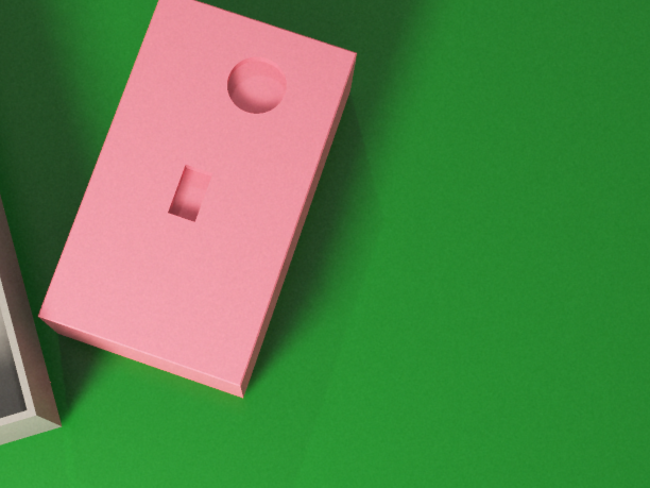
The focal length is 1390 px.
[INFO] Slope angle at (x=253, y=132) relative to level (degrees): 0
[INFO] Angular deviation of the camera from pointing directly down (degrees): 11
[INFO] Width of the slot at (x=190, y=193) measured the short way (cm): 1
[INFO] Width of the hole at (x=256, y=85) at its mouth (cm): 2
